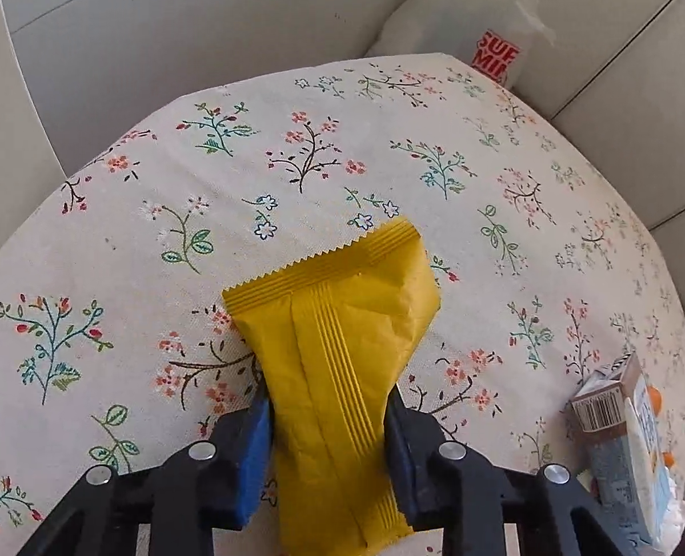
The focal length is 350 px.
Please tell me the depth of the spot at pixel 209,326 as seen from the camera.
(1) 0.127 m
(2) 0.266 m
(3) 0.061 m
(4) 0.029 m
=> 1
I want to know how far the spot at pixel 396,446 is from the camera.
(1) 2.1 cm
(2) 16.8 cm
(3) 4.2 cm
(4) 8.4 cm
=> 4
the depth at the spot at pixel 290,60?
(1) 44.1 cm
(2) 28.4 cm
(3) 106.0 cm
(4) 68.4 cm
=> 1
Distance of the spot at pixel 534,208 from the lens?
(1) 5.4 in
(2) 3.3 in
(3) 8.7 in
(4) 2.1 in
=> 3
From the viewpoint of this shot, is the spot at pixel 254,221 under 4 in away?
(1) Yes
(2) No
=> 2
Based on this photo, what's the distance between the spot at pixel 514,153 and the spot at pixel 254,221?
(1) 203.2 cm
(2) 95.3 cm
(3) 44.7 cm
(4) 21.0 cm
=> 4
